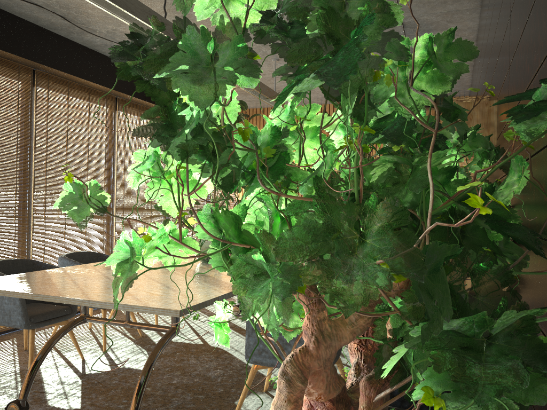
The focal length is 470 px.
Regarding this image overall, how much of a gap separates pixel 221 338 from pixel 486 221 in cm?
100

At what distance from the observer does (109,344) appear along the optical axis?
5033 mm

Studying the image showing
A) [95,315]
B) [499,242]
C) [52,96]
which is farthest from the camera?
[95,315]

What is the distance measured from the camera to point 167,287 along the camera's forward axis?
3.26 meters

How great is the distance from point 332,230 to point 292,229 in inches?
1.3

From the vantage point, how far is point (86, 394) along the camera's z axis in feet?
12.1

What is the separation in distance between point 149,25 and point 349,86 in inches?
142

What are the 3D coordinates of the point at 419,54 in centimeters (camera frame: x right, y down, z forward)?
(20, -21, 66)

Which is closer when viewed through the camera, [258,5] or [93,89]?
[258,5]

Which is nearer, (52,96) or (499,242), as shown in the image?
(499,242)

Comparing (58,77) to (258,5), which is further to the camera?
(58,77)

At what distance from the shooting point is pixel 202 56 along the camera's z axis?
1.63 feet

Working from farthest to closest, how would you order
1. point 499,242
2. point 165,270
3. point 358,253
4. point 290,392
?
1. point 165,270
2. point 499,242
3. point 290,392
4. point 358,253

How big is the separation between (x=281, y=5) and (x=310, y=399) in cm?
65

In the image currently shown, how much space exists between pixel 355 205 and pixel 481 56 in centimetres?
465

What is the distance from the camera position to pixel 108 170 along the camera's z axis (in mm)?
6853

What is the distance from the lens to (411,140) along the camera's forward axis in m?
0.77

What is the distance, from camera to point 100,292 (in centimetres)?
301

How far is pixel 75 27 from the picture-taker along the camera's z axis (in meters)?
5.40

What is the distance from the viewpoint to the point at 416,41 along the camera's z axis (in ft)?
2.01

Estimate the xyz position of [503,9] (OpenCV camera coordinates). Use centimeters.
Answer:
(110, -94, 227)

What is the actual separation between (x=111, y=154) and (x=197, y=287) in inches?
168

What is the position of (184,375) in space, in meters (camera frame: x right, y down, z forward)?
(-0.79, 1.50, 4.17)
